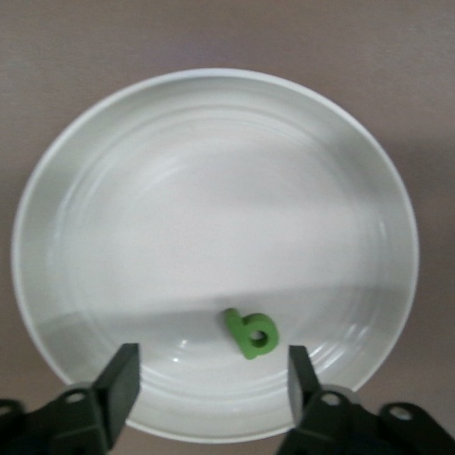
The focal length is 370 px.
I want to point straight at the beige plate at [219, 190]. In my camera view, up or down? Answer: Up.
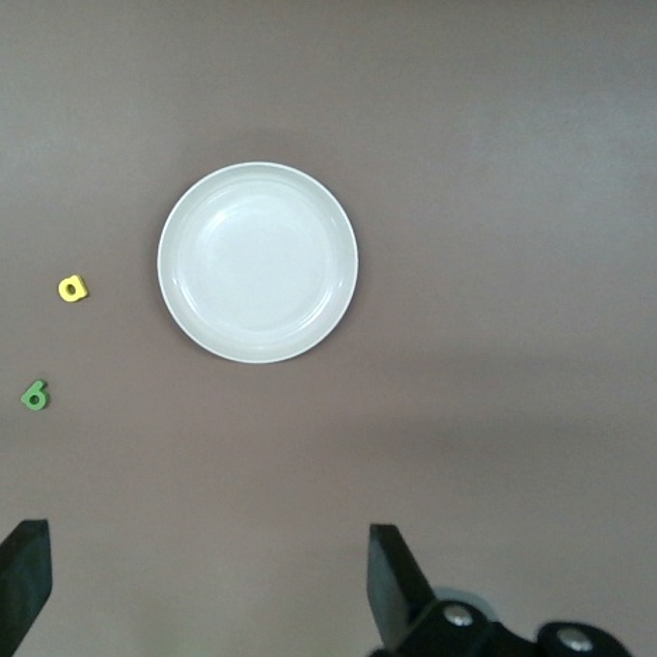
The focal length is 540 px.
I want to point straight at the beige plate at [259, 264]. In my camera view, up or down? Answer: Up.
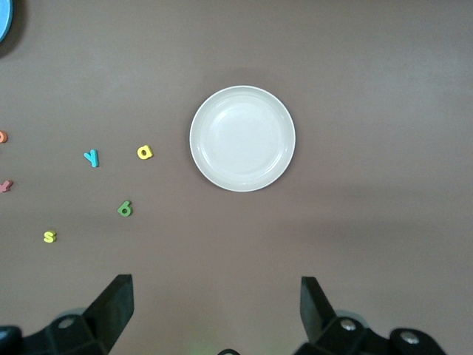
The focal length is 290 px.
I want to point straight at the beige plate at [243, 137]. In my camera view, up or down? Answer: Up.
